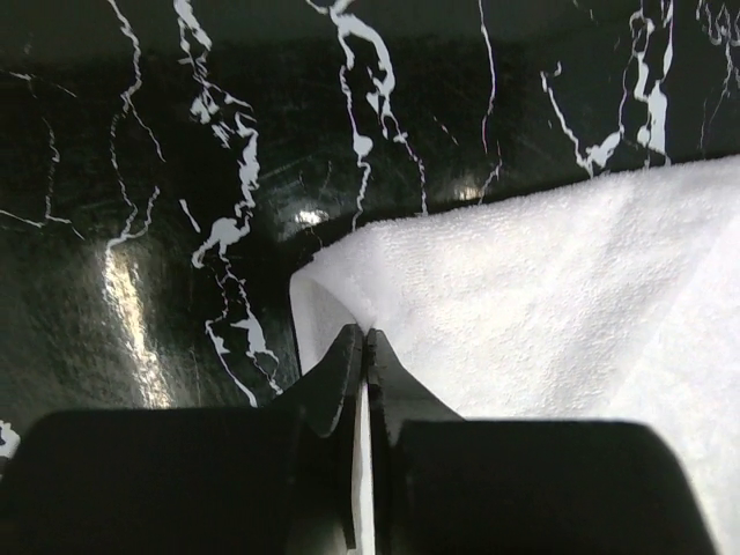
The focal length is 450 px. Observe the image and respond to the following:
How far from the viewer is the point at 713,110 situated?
8.39 inches

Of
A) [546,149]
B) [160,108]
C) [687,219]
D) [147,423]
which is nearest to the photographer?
[147,423]

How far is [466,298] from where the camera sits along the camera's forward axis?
0.187 metres

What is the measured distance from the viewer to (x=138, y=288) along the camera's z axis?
147mm

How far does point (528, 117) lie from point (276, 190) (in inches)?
4.12

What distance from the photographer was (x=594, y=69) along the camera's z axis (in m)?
0.184

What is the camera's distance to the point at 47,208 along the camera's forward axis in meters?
0.133

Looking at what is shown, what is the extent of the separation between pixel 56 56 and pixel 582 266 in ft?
0.674

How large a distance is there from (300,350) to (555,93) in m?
0.145

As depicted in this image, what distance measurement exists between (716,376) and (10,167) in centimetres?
34.3

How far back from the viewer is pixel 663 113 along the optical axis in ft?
0.666

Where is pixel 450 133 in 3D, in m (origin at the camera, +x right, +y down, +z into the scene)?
(0.030, -0.056, 0.170)

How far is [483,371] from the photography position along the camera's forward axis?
19.9 centimetres

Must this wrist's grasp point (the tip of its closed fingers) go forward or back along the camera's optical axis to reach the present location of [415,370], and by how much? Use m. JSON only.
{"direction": "forward", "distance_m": 0.038}

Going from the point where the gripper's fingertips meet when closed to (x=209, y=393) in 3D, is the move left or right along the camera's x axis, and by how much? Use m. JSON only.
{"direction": "left", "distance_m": 0.058}

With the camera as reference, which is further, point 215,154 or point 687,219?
point 687,219

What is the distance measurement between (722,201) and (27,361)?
0.299m

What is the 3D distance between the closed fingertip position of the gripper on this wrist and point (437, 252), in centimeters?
5.0

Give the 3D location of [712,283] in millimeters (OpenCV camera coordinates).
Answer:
(179, 1, 233)

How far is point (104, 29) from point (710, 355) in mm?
316

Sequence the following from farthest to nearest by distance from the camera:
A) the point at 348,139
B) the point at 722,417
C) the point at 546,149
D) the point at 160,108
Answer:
the point at 722,417 > the point at 546,149 > the point at 348,139 > the point at 160,108

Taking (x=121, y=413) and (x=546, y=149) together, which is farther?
(x=546, y=149)

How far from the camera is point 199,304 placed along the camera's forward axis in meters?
0.156

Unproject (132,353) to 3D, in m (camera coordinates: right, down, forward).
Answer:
(-0.082, 0.024, 0.153)

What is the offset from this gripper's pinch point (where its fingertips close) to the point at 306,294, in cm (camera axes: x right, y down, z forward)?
(-2.2, -1.5, 1.7)

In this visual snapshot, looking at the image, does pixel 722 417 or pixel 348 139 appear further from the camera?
pixel 722 417

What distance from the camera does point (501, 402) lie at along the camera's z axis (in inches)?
8.14
